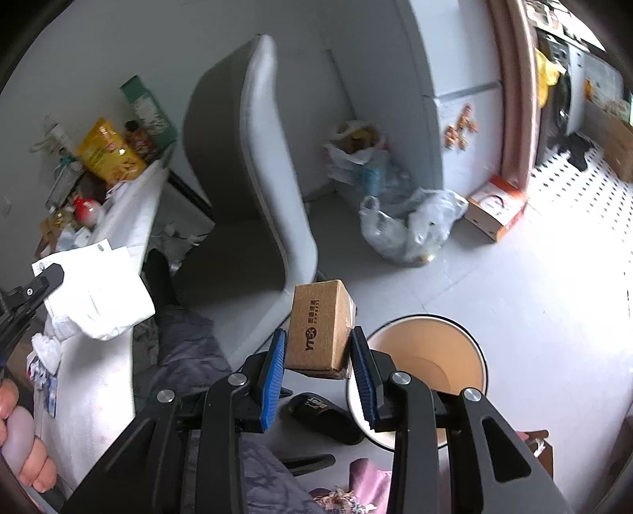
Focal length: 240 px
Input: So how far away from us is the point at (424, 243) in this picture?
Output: 797 mm
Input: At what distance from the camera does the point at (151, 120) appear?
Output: 630 mm
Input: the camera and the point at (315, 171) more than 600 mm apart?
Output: yes
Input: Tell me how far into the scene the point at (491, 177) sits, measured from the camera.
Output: 838 mm
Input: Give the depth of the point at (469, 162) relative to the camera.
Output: 722 mm
